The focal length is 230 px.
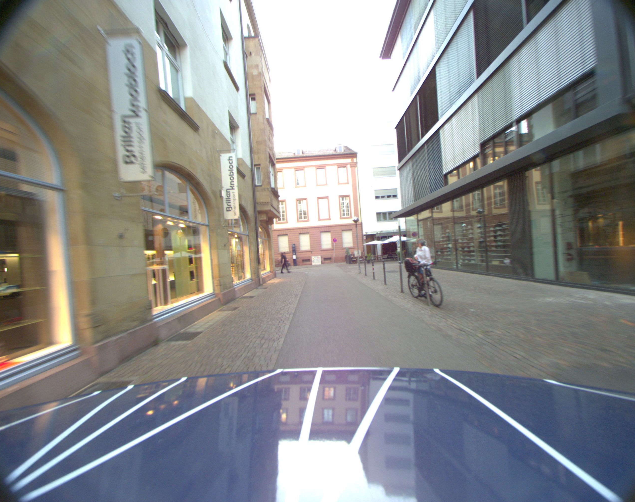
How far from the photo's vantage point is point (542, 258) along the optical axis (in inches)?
284

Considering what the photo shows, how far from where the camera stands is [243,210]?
9.86m

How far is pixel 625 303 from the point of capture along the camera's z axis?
4945mm

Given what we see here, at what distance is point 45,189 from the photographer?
2.89 m

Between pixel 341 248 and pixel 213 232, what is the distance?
74.3 feet

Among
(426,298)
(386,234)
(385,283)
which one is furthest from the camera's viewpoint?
(386,234)

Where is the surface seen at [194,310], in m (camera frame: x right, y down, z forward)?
(-3.13, 1.51, 5.75)

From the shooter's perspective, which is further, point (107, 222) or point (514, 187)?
point (514, 187)

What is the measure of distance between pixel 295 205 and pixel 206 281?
22.9 m

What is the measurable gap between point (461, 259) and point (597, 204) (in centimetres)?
1282

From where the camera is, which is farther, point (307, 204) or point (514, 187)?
point (307, 204)

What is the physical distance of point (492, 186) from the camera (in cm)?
924

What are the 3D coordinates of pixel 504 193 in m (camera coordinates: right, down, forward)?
(7.10, -2.17, 8.54)

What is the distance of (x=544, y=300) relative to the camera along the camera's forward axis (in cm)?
571

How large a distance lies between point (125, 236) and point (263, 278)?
359 inches

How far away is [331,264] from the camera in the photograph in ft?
89.9

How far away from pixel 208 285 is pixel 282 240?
2225 centimetres

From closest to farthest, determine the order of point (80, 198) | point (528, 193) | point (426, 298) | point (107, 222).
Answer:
point (80, 198) → point (107, 222) → point (426, 298) → point (528, 193)

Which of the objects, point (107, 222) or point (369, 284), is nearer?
point (107, 222)

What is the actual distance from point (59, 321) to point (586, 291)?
10.6 m

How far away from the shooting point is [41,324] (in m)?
2.95

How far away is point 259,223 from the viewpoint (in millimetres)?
12368

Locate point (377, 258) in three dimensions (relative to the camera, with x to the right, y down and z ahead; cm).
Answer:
(688, 91, 2600)
